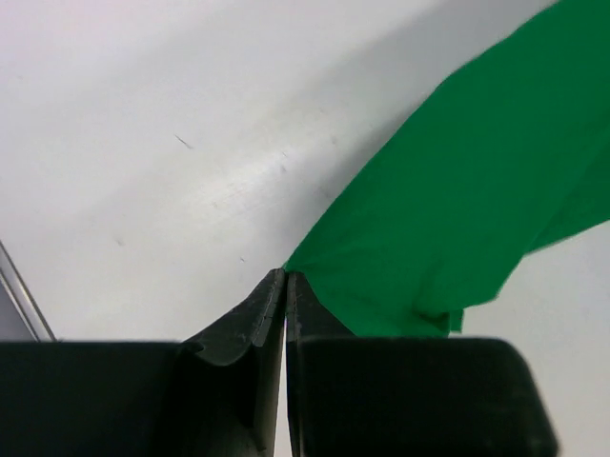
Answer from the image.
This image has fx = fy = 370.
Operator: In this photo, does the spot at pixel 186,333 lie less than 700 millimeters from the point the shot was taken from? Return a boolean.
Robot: true
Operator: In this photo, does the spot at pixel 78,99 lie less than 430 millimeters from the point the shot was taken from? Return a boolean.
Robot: true
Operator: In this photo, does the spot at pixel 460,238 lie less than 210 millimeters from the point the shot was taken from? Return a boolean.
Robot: false
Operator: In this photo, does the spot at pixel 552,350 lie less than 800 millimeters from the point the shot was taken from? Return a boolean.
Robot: true
